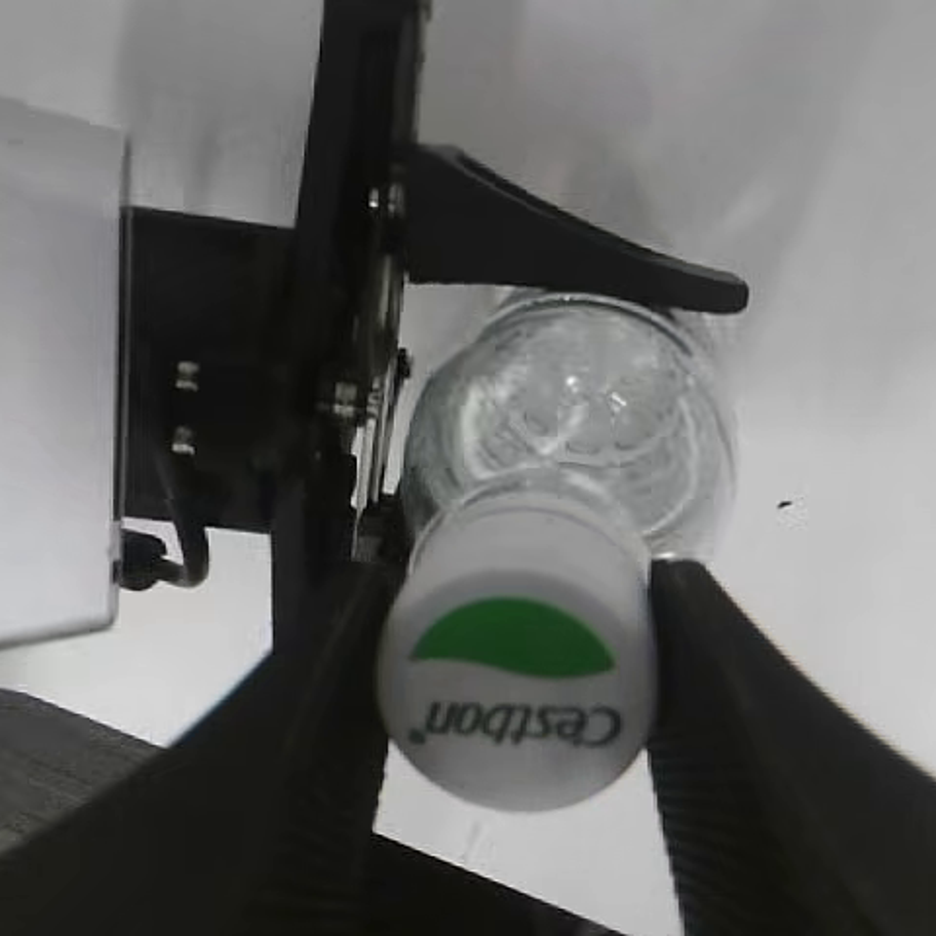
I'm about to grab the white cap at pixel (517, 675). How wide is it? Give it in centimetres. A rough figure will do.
roughly 3 centimetres

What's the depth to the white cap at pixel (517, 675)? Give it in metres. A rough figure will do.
roughly 0.10 metres

